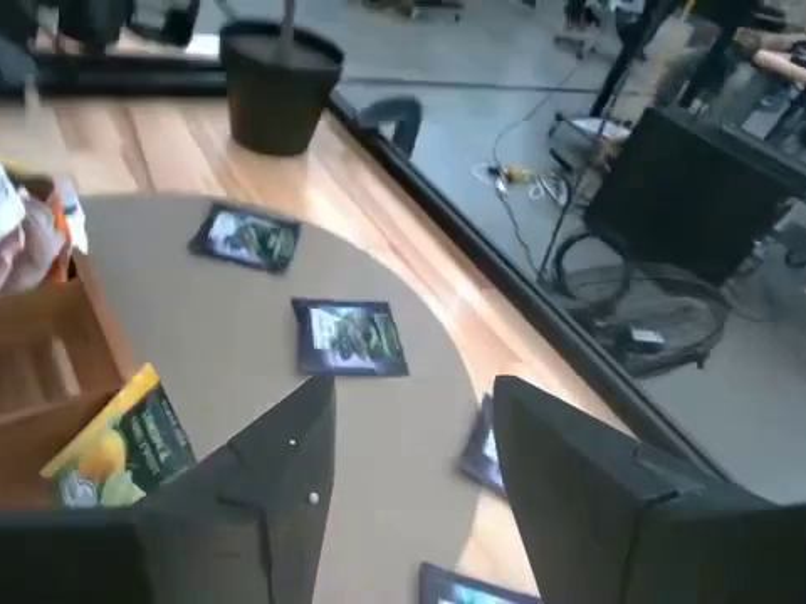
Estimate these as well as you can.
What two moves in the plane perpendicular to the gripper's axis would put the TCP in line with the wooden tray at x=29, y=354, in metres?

left by 0.199m; down by 0.075m

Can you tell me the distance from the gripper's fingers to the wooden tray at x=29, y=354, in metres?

0.274m

